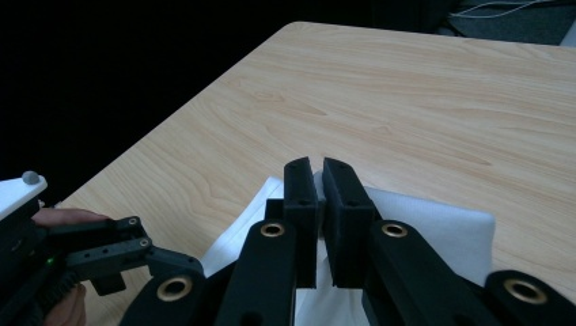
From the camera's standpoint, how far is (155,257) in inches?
7.56

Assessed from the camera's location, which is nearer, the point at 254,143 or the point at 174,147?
the point at 254,143

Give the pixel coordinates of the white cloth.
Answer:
(435,218)

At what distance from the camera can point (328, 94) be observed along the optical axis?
38.5cm

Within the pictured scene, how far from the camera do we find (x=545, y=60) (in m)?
0.314

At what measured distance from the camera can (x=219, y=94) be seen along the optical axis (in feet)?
1.527

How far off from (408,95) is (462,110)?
6.0cm

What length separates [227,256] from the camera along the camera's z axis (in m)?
0.267

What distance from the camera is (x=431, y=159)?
274mm

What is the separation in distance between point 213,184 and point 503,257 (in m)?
0.272

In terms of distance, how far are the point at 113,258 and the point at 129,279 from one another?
4.56 inches

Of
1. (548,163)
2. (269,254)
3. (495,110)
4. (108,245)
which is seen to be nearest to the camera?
(269,254)

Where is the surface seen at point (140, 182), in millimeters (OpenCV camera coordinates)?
(-188, 26, 377)

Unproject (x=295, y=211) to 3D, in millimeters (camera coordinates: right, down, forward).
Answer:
(2, 13, 80)

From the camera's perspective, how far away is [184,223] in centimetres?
31.1

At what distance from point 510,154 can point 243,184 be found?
0.828 feet

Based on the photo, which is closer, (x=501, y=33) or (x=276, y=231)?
(x=276, y=231)

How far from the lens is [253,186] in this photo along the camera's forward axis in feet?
1.036
